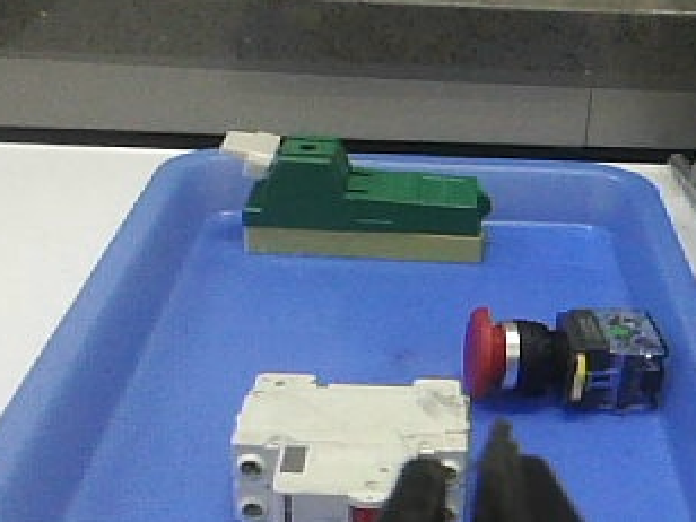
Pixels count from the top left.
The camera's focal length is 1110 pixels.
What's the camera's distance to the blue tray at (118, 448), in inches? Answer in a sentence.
Relative to the camera, the blue tray at (118, 448) sits at a depth of 16.5 in.
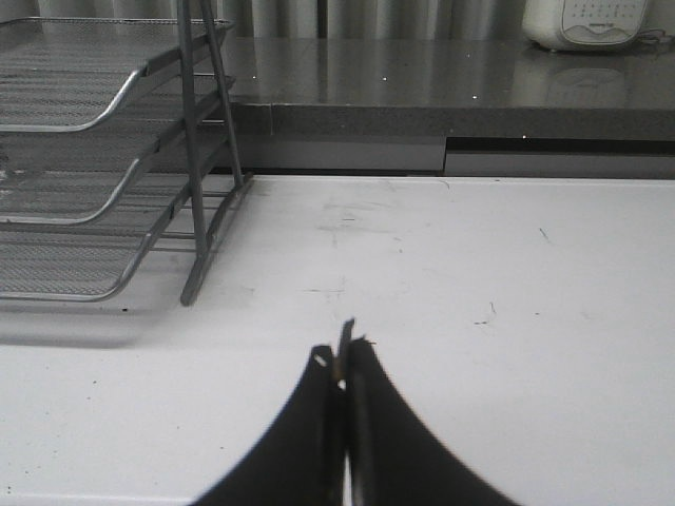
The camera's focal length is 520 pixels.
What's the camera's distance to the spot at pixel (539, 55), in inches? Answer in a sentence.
Relative to the camera, the spot at pixel (539, 55) sits at a depth of 38.4 in.
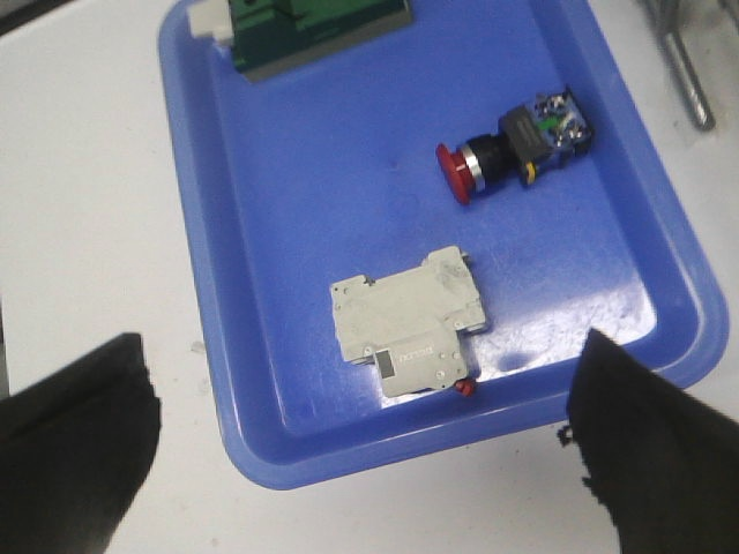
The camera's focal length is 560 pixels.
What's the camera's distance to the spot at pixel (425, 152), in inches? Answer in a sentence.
Relative to the camera, the spot at pixel (425, 152) sits at a depth of 13.4 in.
